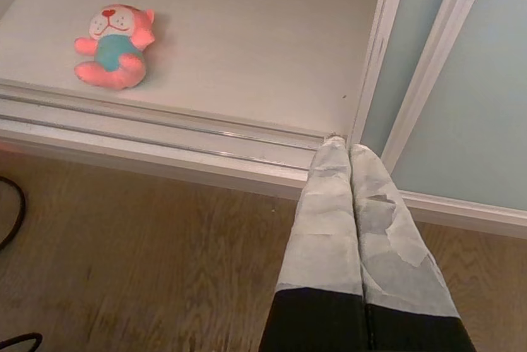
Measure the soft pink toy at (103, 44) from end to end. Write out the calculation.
Physical size ≈ 11.7 cm
Endpoints: (75, 39), (141, 51)
Apparent size = √((141 − 75)² + (51 − 39)²) = 67 px
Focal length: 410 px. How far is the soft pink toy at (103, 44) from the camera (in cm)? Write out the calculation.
Distance from the camera = focal length × physical size / apparent size = 410 × 11.7 / 67 = 71.6 cm
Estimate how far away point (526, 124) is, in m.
0.470
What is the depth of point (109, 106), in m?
0.722
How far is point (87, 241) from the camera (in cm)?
68.8
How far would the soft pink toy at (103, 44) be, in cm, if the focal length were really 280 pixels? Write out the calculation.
Distance from the camera = focal length × physical size / apparent size = 280 × 11.7 / 67 = 48.9 cm
